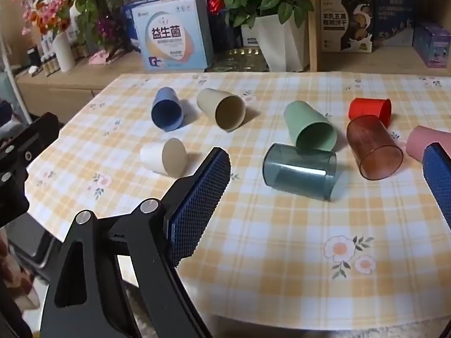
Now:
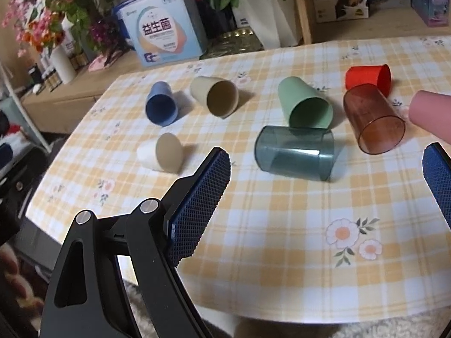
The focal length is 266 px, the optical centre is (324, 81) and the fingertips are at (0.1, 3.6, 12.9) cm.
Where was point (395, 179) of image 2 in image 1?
[390, 204]
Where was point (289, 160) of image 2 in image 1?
[294, 177]
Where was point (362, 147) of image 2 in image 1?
[361, 172]
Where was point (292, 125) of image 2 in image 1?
[298, 146]
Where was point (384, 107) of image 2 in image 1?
[385, 138]
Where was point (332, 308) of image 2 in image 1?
[327, 316]
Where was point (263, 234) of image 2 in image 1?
[264, 245]
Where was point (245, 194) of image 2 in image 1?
[247, 206]
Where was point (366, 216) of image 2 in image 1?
[362, 234]
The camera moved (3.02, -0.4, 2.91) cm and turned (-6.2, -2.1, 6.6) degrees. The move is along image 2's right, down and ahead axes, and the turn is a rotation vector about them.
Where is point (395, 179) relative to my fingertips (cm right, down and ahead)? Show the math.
Same point in image 1: (390, 204)
Lens distortion: too large to triangulate
Depth ≈ 32.1 cm
Right of the camera ≈ 9.3 cm
Down from the camera ≈ 12.8 cm
Offset = (right, down, depth) - fingertips = (9.3, 12.8, 32.1) - (0.1, 3.6, 12.9) = (9.2, 9.2, 19.2) cm
Between the fingers? no
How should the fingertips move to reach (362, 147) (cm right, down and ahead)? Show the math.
Same point in image 1: (361, 172)
Lens distortion: too large to triangulate
Depth ≈ 35.0 cm
Right of the camera ≈ 5.1 cm
Down from the camera ≈ 9.0 cm
Offset = (right, down, depth) - fingertips = (5.1, 9.0, 35.0) - (0.1, 3.6, 12.9) = (5.0, 5.4, 22.1) cm
Between the fingers? no
